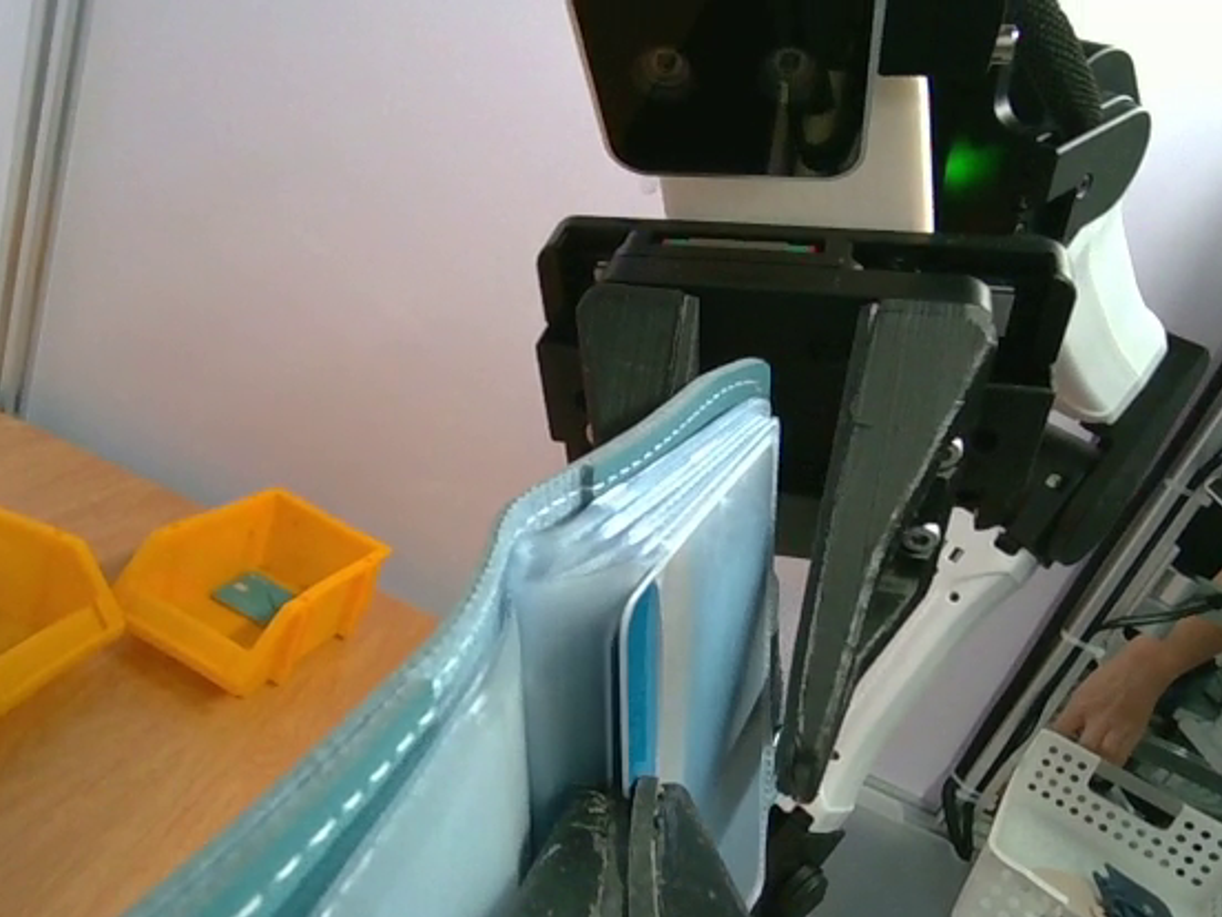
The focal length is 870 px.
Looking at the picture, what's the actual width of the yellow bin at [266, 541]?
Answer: About 15.5 centimeters.
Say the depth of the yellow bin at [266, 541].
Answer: About 73.7 centimeters.
